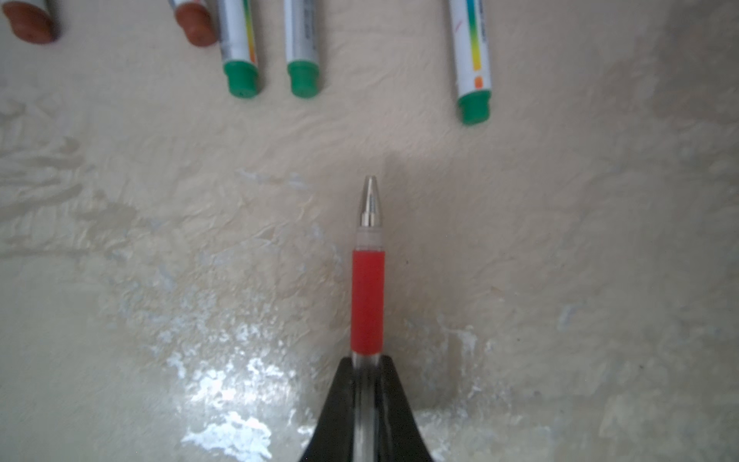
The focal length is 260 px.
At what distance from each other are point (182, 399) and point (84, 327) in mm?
46

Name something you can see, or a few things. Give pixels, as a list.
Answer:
- red-grip gel pen [368,295]

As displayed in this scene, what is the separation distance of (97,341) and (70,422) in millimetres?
33

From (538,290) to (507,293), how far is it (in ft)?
0.038

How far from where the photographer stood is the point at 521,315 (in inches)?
3.87

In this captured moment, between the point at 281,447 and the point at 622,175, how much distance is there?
0.161 m

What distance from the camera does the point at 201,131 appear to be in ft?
0.313

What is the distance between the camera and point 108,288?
9.9 cm

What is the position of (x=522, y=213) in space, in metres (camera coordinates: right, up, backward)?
(0.058, 0.005, -0.096)

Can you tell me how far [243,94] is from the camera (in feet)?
0.296

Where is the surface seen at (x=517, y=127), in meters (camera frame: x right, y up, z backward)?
(0.056, 0.034, -0.095)

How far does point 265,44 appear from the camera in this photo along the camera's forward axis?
0.094 metres

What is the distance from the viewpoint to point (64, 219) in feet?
0.320

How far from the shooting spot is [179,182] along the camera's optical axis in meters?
0.096

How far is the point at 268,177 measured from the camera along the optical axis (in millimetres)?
96
